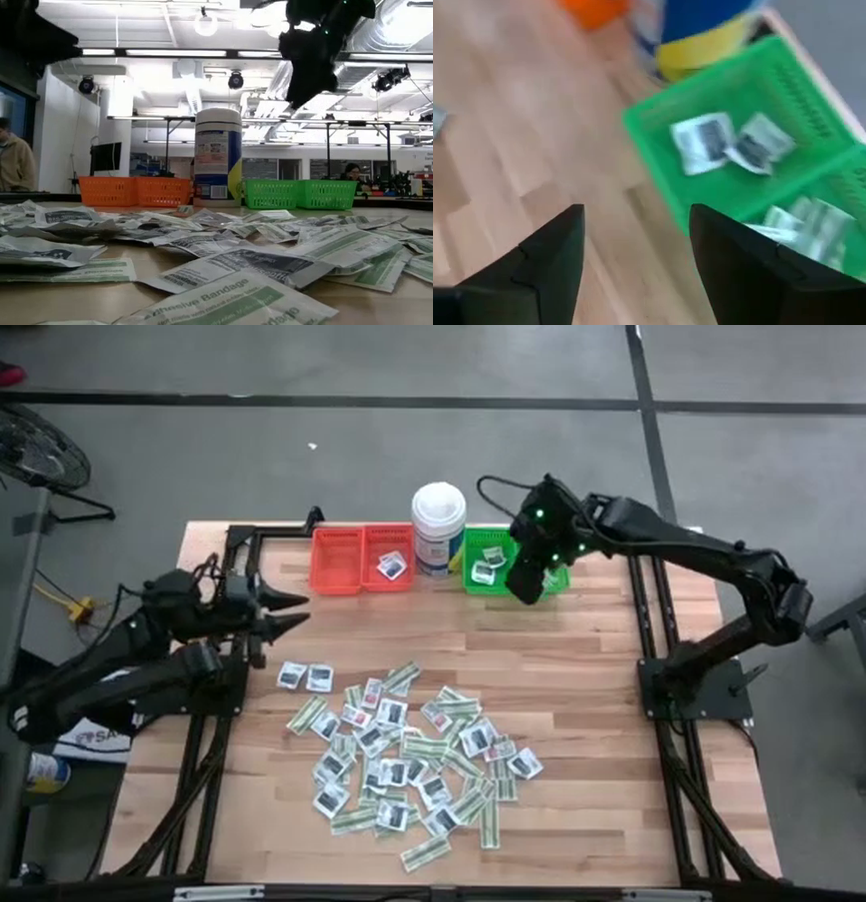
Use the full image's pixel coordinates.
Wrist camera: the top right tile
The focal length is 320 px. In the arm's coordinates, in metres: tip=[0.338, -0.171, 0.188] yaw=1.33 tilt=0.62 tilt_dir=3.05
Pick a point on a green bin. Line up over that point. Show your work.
Green bin: pixel (764, 170)
Where the gripper would land: (644, 233)
Offset right in the image ≈ 0.112 m
Offset up in the image ≈ 0.056 m
Image right, in the arm's axes = (cos(yaw), sin(yaw)) = (cos(1.33), sin(1.33)) = (0.238, 0.971)
Image up, in the arm's axes = (-sin(yaw), cos(yaw)) = (-0.971, 0.238)
Move = offset right × image right + offset up × image up = 0.112 × (0.238, 0.971) + 0.056 × (-0.971, 0.238) = (-0.028, 0.122) m
Goal = tip + move = (0.338, -0.171) + (-0.028, 0.122) = (0.310, -0.049) m
Distance to move = √((-0.028)² + 0.122²) = 0.125 m
Lined up to begin with (within 0.02 m)? 0.125 ≥ 0.02, so no
